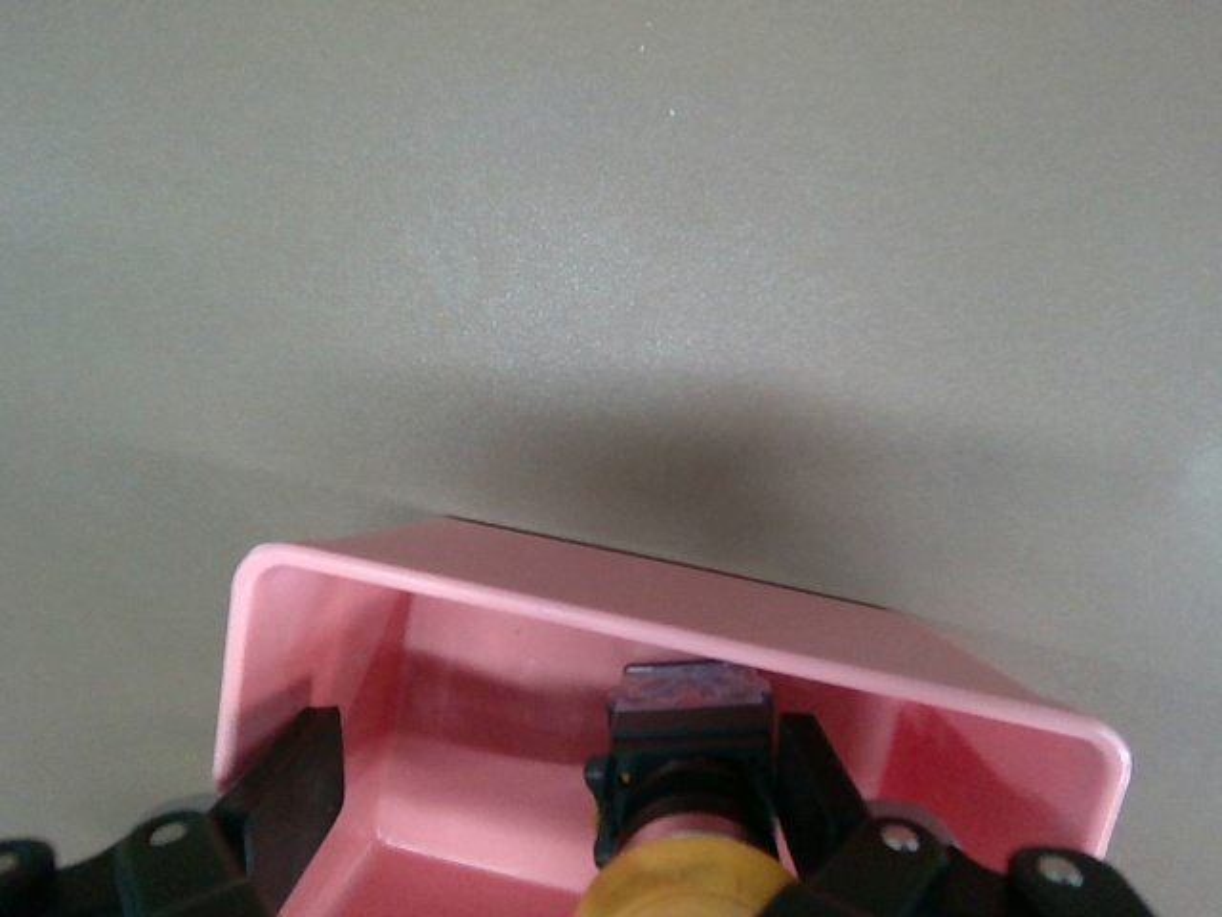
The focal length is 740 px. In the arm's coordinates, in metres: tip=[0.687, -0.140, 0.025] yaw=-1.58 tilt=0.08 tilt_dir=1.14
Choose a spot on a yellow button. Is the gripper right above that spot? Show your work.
Yellow button: at (684, 881)
Spot straight below the gripper: (580, 685)
Error right in the picture ≈ 0.025 m
Error up in the picture ≈ 0.001 m
Picture right, in the arm's axes = (cos(yaw), sin(yaw)) = (cos(-1.58), sin(-1.58)) = (-0.009, -1.000)
Picture up, in the arm's axes = (-sin(yaw), cos(yaw)) = (1.000, -0.009)
Move = error right * picture right + error up * picture up = 0.025 * (-0.009, -1.000) + 0.001 * (1.000, -0.009) = (0.001, -0.025) m
New position = tip + move = (0.687, -0.140) + (0.001, -0.025) = (0.688, -0.165) m
Length of the move = sqrt(0.001^2 + (-0.025)^2) = 0.025 m
Lined up (within 0.02 m)? 0.025 >= 0.02, so no
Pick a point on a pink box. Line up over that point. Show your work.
Pink box: at (304, 585)
Spot straight below the gripper: (580, 685)
Error right in the picture ≈ -0.042 m
Error up in the picture ≈ 0.041 m
Picture right, in the arm's axes = (cos(yaw), sin(yaw)) = (cos(-1.58), sin(-1.58)) = (-0.009, -1.000)
Picture up, in the arm's axes = (-sin(yaw), cos(yaw)) = (1.000, -0.009)
Move = error right * picture right + error up * picture up = -0.042 * (-0.009, -1.000) + 0.041 * (1.000, -0.009) = (0.041, 0.042) m
New position = tip + move = (0.687, -0.140) + (0.041, 0.042) = (0.728, -0.098) m
Length of the move = sqrt(0.041^2 + 0.042^2) = 0.059 m
Lined up already (within 0.02 m)? 0.059 >= 0.02, so no
